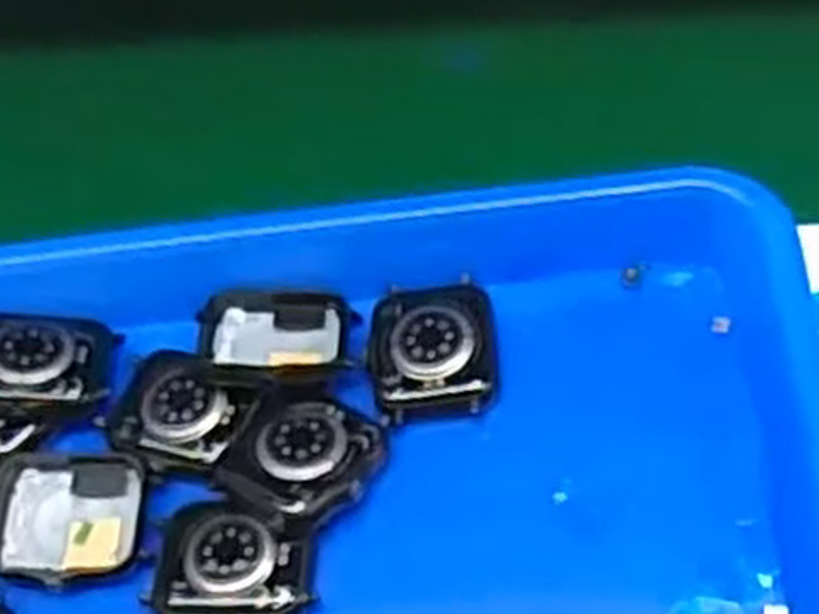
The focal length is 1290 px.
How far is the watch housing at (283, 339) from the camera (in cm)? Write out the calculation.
Edge pixels: (200, 334), (347, 334)
Physical size ≈ 4.5 cm
Size in the image = 347 − 200 = 147 px
Depth = focal length × physical size / size in the image = 1290 × 4.5 / 147 = 39.5 cm
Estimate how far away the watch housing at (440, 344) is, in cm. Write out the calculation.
Edge pixels: (432, 286), (431, 419)
Physical size ≈ 4.0 cm
Size in the image = √((432 − 431)² + (419 − 286)²) = 133 px
Depth = focal length × physical size / size in the image = 1290 × 4.0 / 133 = 38.8 cm
